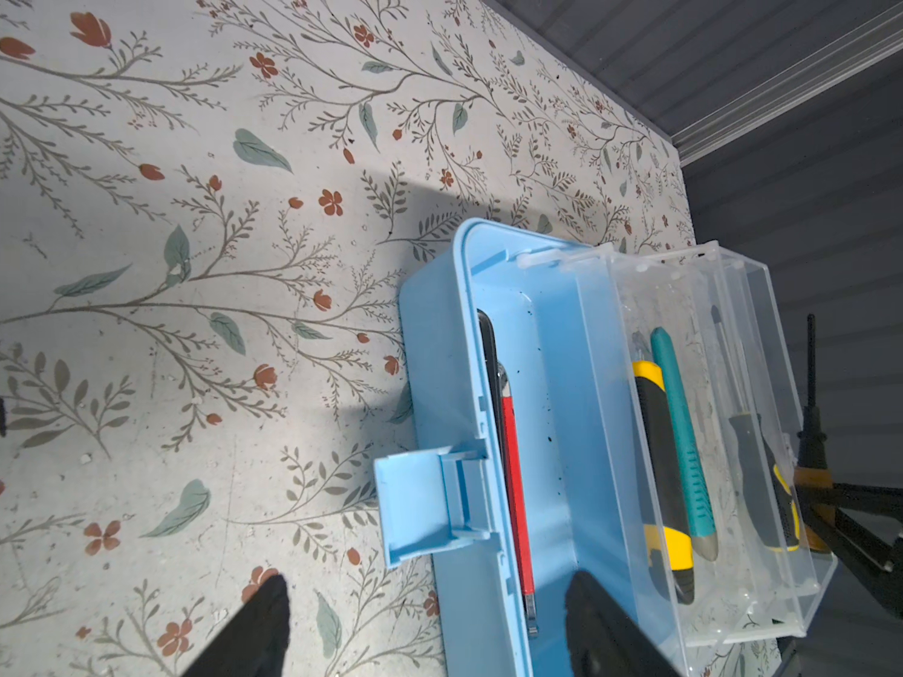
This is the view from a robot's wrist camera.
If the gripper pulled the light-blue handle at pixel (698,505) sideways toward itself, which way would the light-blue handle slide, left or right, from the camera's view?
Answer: left
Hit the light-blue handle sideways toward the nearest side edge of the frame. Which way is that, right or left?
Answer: right
